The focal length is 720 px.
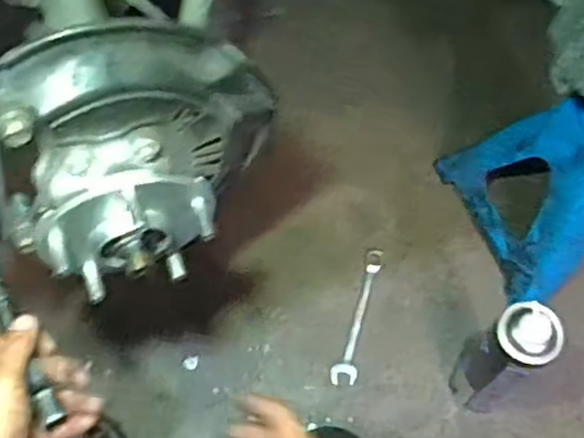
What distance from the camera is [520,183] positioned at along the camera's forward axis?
90.5cm

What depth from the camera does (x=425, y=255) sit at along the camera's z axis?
97.5 cm

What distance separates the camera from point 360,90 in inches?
43.06

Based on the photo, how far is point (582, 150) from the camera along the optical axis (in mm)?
799

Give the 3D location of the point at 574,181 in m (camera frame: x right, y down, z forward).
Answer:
(0.325, -0.043, 0.830)

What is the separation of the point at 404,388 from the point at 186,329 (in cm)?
29.4

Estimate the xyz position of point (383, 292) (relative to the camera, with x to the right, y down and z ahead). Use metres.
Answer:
(0.122, 0.098, 0.957)

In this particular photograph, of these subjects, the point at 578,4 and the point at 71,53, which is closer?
the point at 71,53

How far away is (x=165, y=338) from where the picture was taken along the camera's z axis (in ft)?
3.061

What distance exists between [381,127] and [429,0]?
233mm

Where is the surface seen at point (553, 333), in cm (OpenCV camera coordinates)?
(25.0, 11.0, 69.0)

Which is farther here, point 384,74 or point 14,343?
point 384,74

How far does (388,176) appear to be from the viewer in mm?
1024

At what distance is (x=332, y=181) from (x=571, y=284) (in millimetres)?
354

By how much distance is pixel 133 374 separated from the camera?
0.916 metres

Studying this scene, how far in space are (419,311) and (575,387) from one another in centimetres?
21.6

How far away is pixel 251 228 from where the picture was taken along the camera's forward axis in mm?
991

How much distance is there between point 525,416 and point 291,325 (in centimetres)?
31.0

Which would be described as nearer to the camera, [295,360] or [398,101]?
[295,360]

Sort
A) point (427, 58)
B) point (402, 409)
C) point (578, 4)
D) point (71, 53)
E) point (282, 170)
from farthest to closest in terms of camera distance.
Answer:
1. point (427, 58)
2. point (282, 170)
3. point (402, 409)
4. point (578, 4)
5. point (71, 53)

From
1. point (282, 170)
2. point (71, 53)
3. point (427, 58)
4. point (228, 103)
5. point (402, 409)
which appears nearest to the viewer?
point (71, 53)

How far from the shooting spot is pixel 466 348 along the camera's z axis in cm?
92.3

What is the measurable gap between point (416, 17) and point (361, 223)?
14.73 inches
